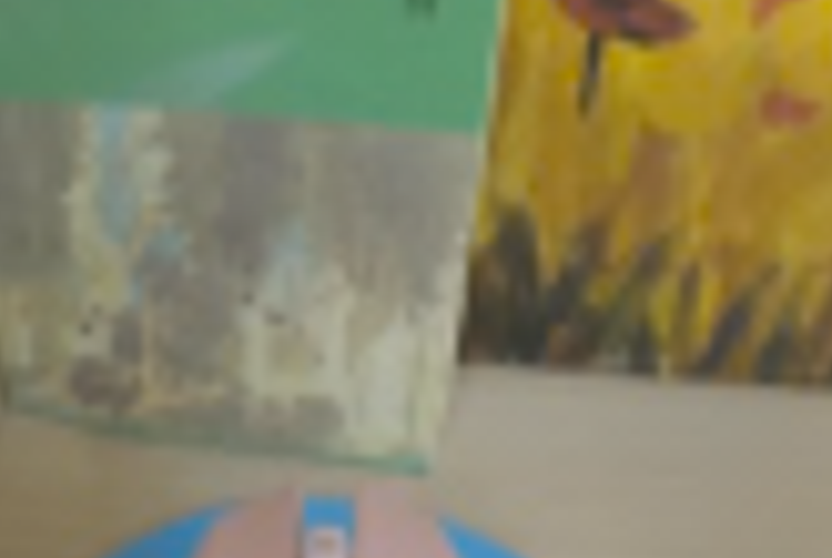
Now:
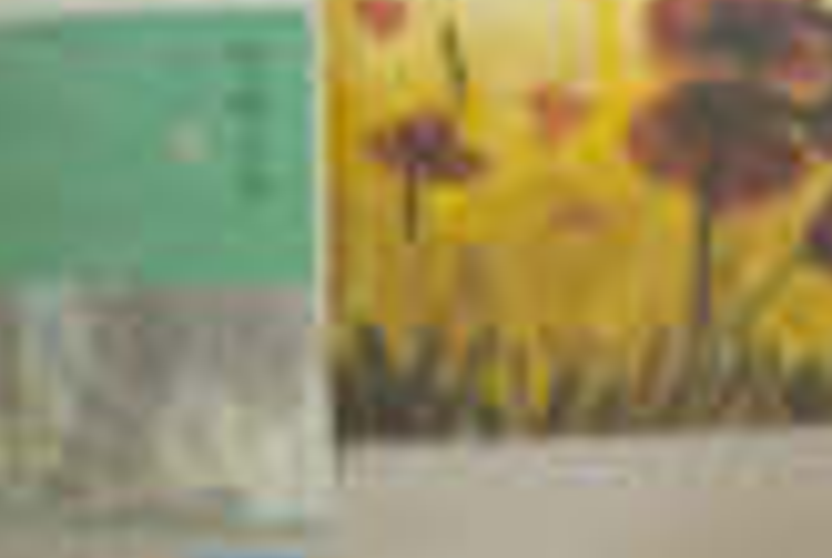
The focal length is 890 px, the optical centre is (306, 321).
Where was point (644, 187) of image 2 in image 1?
out of view
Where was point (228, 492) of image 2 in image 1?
[320, 407]
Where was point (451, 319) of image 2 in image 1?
[619, 217]
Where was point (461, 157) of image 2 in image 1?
[661, 13]
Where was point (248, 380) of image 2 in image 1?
[371, 259]
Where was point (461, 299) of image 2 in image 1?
[635, 193]
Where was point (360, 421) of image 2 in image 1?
[488, 335]
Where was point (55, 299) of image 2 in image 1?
[127, 127]
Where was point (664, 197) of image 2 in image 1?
out of view
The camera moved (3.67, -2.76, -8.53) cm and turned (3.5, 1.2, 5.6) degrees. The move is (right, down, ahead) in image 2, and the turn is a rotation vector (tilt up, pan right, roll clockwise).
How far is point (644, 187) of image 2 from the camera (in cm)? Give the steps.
Match in image 1: out of view, so can't triangulate
Depth: about 35.1 cm
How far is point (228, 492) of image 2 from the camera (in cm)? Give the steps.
Match in image 1: (320, 407)
Lens distortion: small
With the camera's turn undone = (320, 407) rotated by (-3.5, -1.2, -5.6) degrees = (312, 461)
Shift in x = 312 - 228 = 84 px
Pixels from centre = 312 - 306 = 6 px
Depth = (focal length * move right - pixels from centre * move ahead) / shift = (890 * 3.67 - 6 * (-8.53)) / 84 = (3266.3 - (-51.18)) / 84 = 3317.48 / 84 = 39.5 cm
